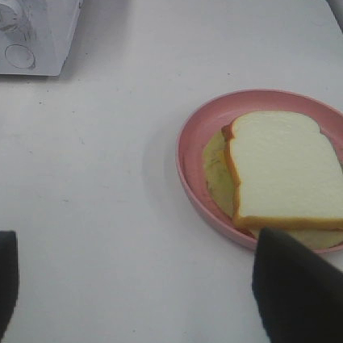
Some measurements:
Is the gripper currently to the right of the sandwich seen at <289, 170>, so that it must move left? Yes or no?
no
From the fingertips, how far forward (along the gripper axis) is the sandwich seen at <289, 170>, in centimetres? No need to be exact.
24
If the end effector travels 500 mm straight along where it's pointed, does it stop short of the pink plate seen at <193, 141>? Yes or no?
no
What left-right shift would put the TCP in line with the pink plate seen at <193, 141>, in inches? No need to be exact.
3 to the right
